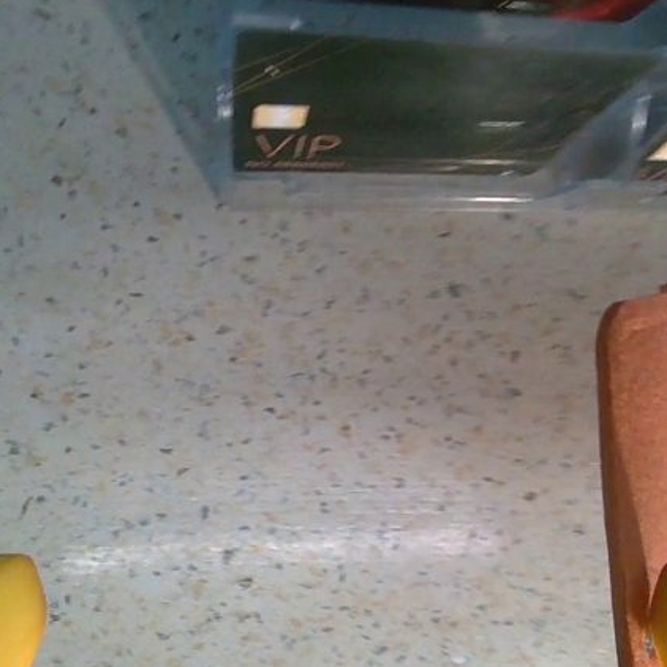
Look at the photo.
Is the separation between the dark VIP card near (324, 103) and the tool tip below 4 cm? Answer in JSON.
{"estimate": false}
